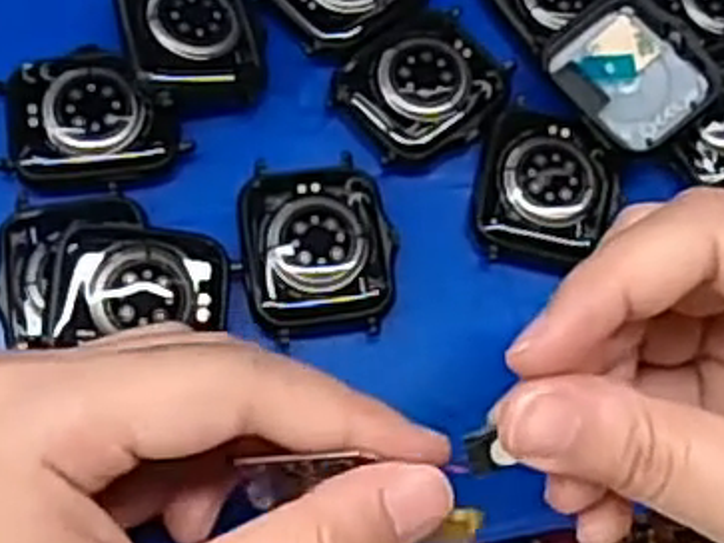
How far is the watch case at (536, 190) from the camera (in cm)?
30.6
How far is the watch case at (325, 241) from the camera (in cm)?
29.4
